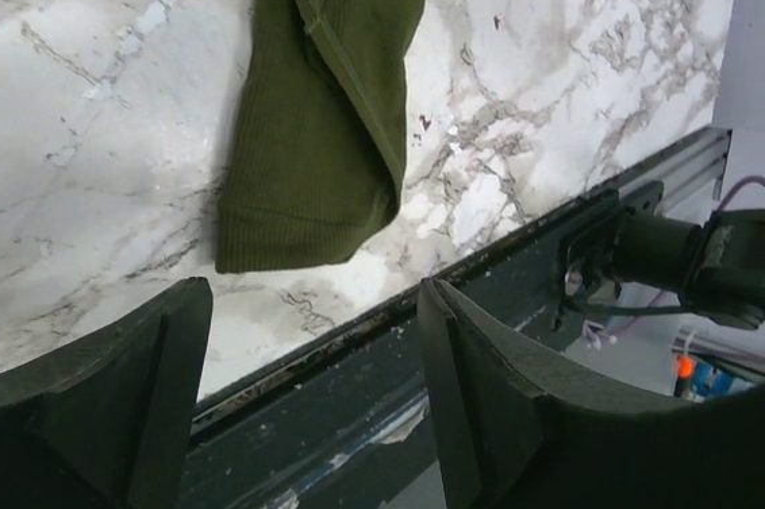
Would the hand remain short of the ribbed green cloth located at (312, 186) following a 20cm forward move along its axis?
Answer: no
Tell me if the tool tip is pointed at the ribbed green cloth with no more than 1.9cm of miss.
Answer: no
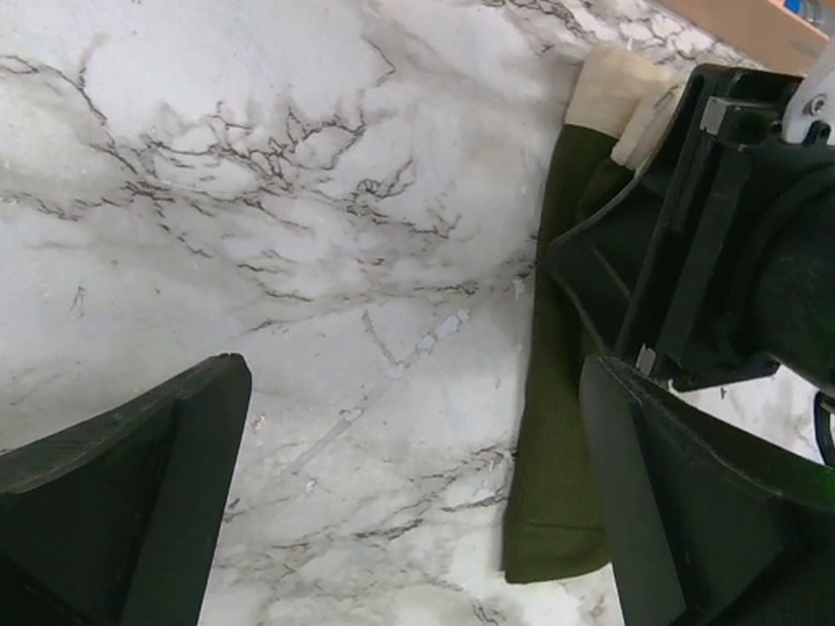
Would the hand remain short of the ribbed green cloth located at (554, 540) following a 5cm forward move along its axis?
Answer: no
